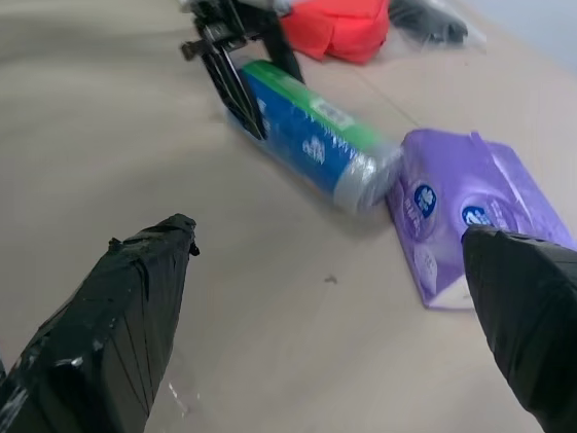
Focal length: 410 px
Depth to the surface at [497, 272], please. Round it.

8cm.

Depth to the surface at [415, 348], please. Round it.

23cm.

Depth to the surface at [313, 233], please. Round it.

26cm.

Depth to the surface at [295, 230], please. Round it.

26cm.

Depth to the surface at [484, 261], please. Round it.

9cm.

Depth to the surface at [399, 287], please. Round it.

25cm.

